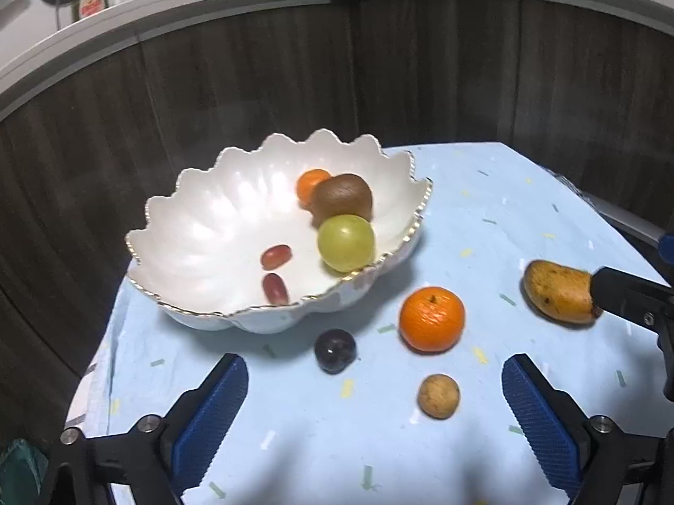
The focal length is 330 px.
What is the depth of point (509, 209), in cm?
34.7
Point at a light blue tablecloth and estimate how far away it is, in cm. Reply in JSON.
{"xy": [511, 234], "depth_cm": 31.4}
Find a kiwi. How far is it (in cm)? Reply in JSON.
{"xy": [342, 195], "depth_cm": 29.4}
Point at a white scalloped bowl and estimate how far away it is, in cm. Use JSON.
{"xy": [193, 202], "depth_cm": 32.3}
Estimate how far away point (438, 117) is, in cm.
58.3
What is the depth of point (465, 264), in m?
0.287
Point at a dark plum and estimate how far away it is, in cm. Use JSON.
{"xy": [335, 350], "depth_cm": 20.8}
